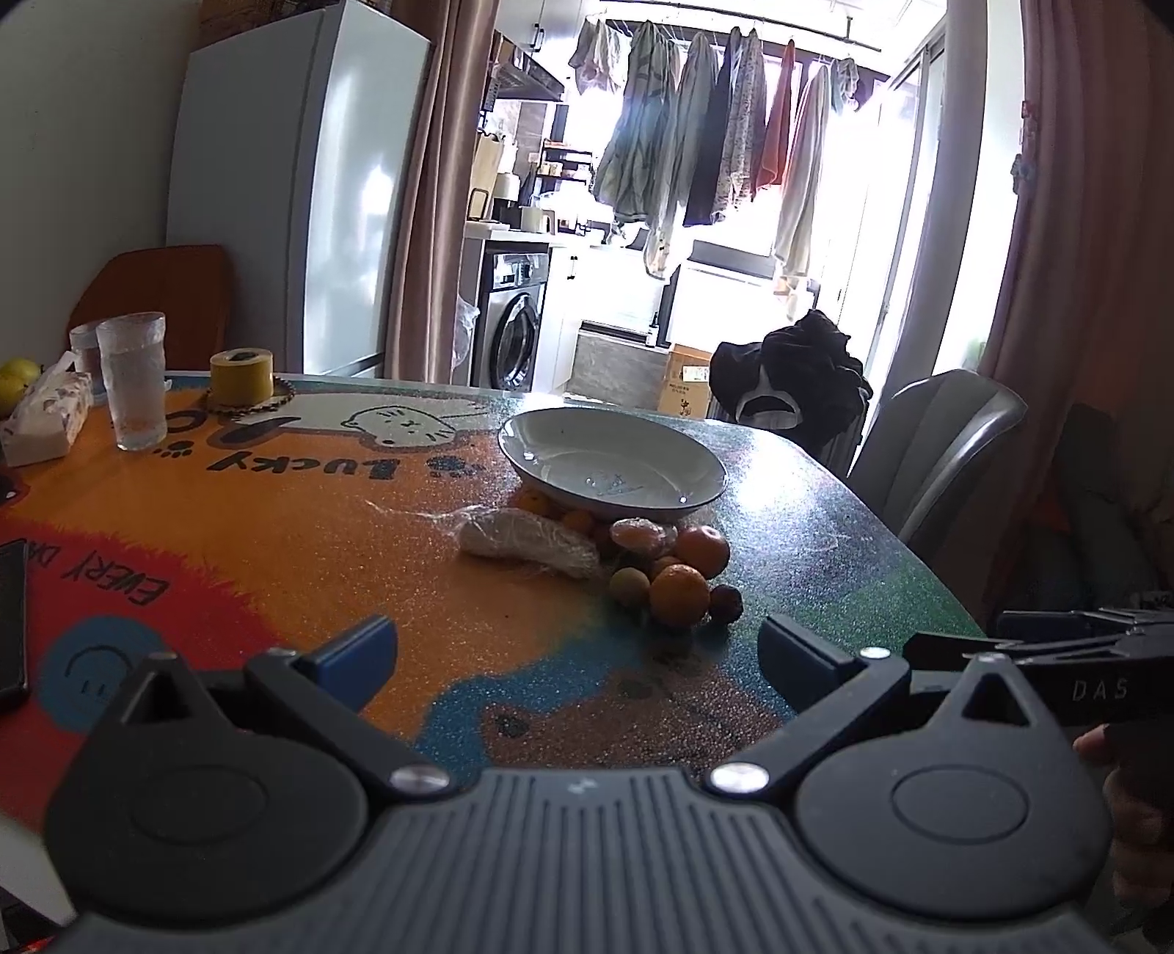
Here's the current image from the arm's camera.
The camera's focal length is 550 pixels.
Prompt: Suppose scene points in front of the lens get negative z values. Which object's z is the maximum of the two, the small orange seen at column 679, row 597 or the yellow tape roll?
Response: the small orange

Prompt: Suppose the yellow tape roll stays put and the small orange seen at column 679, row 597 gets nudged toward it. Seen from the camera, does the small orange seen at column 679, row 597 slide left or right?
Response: left

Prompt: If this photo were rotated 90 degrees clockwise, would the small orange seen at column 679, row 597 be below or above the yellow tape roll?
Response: below

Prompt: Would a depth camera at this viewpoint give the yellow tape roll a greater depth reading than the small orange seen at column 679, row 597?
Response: yes

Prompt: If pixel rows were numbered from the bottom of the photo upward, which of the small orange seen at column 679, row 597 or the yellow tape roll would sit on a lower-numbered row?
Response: the small orange

